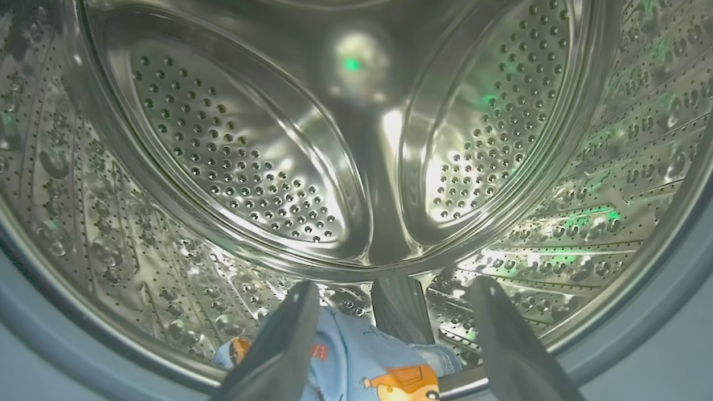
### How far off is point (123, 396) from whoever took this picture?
~17.3 centimetres

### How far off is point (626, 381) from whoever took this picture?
~16.7 centimetres

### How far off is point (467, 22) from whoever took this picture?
~34.1 centimetres

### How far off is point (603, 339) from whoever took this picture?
~18.9 centimetres

